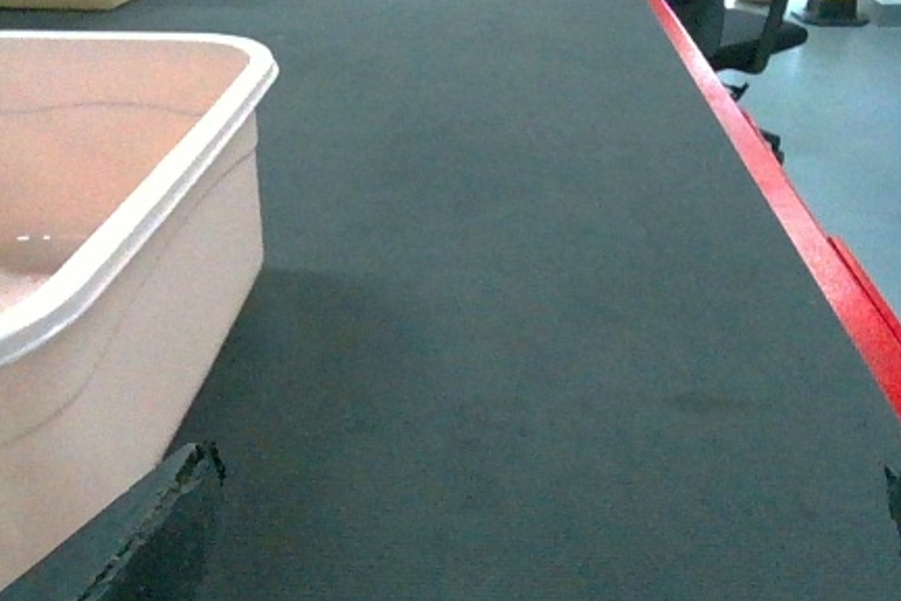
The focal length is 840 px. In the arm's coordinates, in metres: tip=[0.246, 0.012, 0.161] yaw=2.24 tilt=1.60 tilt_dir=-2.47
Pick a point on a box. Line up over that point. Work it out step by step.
Box: pixel (28, 302)
Spot straight below the gripper: below the image
Gap right in the image ~ -0.146 m
Gap up in the image ~ 0.137 m
Image right, in the arm's axes = (cos(yaw), sin(yaw)) = (cos(2.24), sin(2.24)) = (-0.620, 0.784)
Image up, in the arm's axes = (-sin(yaw), cos(yaw)) = (-0.784, -0.620)
Move = gap right * image right + gap up * image up = -0.146 * (-0.620, 0.784) + 0.137 * (-0.784, -0.620) = (-0.017, -0.199) m
Goal = tip + move = (0.246, 0.012) + (-0.017, -0.199) = (0.229, -0.187) m
Distance to move = sqrt((-0.017)**2 + (-0.199)**2) = 0.200 m
Lined up before the move (within 0.02 m)? 0.200 >= 0.02, so no
